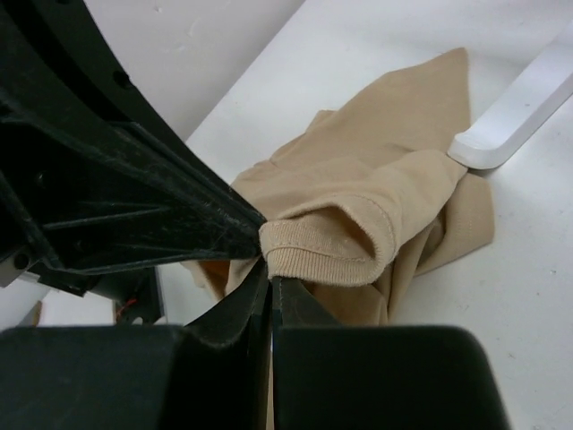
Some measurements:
Can you tell how far the spot at pixel (x=323, y=264) is from the camera? Reply in plain English. It's roughly 12.4 cm from the lens.
Check if the spot at pixel (x=246, y=213) is closer to camera than the spot at pixel (x=265, y=14). (Y/N) Y
Would the spot at pixel (x=188, y=71) be farther from the viewpoint than the spot at pixel (x=342, y=19)? (Y/N) Y
Estimate depth: the spot at pixel (x=150, y=52). Reply in plain English. The camera is 64.9 cm from the spot at pixel (x=150, y=52).
What's the distance from my viewpoint to the spot at pixel (x=227, y=209)? Reply in plain English. About 13.8 cm.
Next, the distance between the spot at pixel (x=265, y=14) and the spot at pixel (x=246, y=213). Reply in plain English. Around 66.1 cm.
